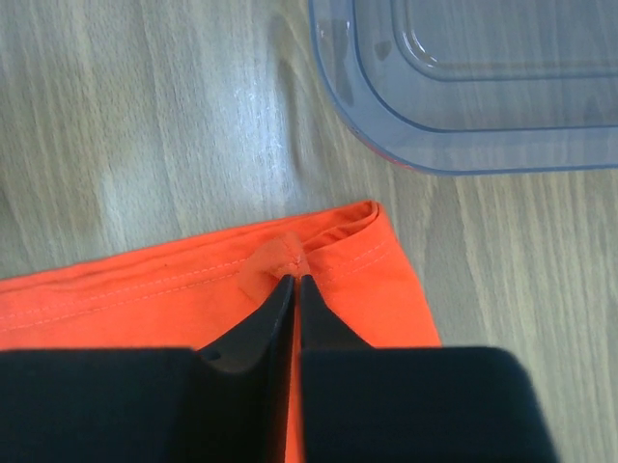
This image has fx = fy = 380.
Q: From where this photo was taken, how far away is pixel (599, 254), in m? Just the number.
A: 0.219
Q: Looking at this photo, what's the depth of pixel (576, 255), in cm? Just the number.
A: 21.8
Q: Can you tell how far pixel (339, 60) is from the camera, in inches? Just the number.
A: 7.7
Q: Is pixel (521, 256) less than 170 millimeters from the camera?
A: No
